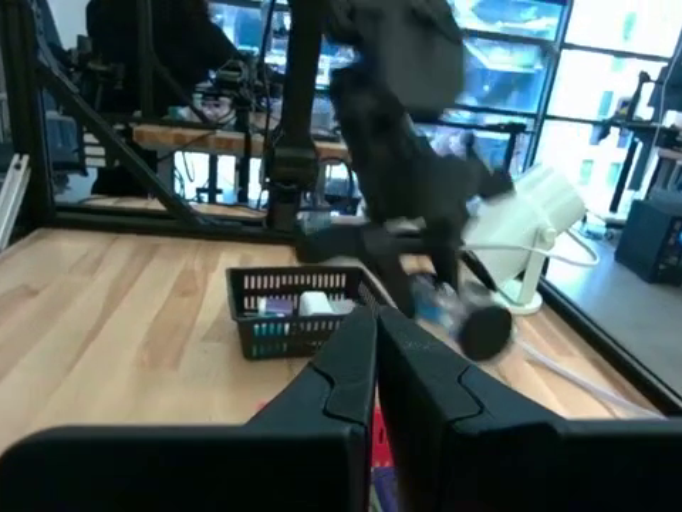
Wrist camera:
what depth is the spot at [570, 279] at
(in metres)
Maybe 2.983 metres.

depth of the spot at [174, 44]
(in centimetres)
Roughly 170.5 centimetres.

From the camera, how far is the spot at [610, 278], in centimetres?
The camera is 309.6 centimetres from the spot at [610, 278].

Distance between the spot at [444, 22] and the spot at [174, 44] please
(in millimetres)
~1705 millimetres

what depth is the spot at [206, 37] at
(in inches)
Somewhere near 67.0 inches.

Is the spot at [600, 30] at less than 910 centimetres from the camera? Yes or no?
Yes.

